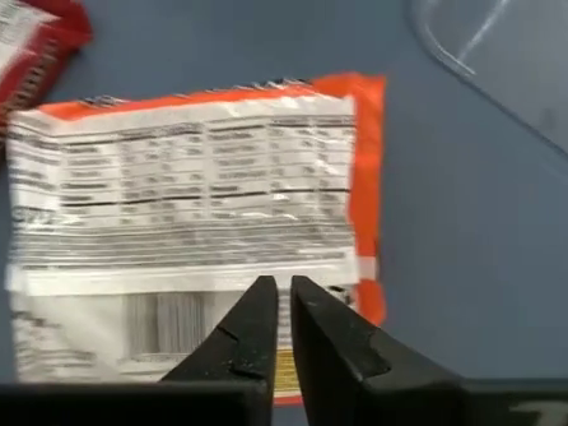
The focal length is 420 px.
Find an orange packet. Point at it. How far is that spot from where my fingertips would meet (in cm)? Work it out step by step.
Where the fingertips would meet: pixel (290, 300), depth ~ 10.9 cm
Orange packet: pixel (196, 218), depth ~ 13.3 cm
Ahead = object depth - fingertip depth = 13.3 - 10.9 = 2.4 cm
Right of the fingertips ~ -2.8 cm
Down from the fingertips ~ -2.2 cm
Total distance = sqrt(ahead**2 + right**2 + down**2) = sqrt(2.4**2 + (-2.8)**2 + (-2.2)**2) = 4.3 cm
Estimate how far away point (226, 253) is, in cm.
13.1
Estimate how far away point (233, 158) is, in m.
0.133
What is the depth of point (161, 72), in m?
0.170
